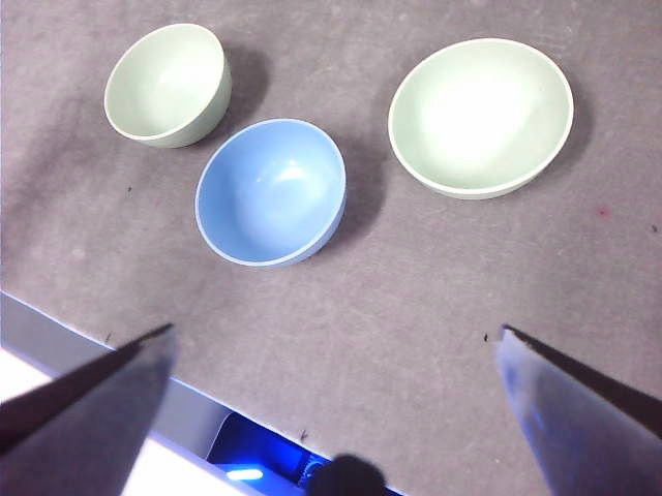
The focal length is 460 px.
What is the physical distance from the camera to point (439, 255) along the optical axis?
0.391 metres

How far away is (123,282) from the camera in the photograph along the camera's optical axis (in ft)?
1.547

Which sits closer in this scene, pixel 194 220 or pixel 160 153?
pixel 194 220

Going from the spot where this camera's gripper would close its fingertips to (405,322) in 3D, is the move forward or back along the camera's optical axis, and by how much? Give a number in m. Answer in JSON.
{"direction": "forward", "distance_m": 0.247}

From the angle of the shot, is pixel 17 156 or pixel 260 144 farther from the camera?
pixel 17 156

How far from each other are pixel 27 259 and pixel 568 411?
0.579 meters

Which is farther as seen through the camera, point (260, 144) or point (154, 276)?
point (154, 276)

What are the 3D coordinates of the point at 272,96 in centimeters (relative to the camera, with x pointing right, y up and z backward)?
(-7.1, 16.0, -49.7)

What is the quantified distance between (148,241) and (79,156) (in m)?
0.159

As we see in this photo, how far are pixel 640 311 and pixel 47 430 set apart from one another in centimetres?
37.4

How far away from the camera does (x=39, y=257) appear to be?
0.512m

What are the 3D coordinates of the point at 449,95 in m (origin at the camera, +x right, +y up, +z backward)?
(0.097, 0.134, -0.413)

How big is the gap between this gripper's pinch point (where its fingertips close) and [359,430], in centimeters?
25.7

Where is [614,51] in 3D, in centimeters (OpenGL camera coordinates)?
(23.8, 16.9, -40.3)

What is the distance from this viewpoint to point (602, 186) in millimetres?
371

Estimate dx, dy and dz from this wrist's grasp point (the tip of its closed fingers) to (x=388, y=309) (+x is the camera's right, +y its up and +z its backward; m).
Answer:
(0.041, -0.027, -0.255)

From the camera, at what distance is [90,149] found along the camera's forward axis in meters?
0.544

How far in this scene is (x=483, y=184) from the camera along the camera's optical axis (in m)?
0.388

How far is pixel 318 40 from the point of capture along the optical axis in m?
0.501

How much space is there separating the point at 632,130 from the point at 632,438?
0.386 m

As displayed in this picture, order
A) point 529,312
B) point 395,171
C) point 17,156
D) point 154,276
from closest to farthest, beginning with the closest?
point 529,312, point 395,171, point 154,276, point 17,156

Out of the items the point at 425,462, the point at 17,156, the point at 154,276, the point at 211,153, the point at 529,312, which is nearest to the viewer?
the point at 425,462

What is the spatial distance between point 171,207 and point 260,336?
0.176 meters

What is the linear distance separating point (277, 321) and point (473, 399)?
175 mm

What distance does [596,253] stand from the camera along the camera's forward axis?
1.170 feet

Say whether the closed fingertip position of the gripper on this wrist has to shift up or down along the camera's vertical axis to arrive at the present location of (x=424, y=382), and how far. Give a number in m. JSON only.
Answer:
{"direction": "down", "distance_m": 0.080}

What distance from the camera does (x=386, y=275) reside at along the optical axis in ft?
1.310
